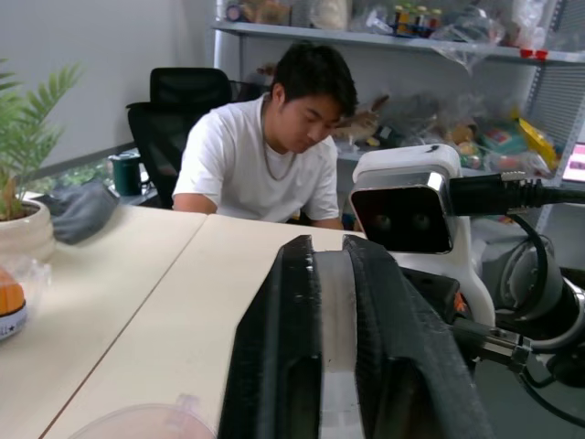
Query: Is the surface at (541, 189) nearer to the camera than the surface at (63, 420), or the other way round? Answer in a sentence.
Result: The surface at (541, 189) is in front.
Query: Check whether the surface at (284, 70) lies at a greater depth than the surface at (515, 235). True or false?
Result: True
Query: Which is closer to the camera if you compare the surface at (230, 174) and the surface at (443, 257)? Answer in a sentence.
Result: The surface at (443, 257) is closer.
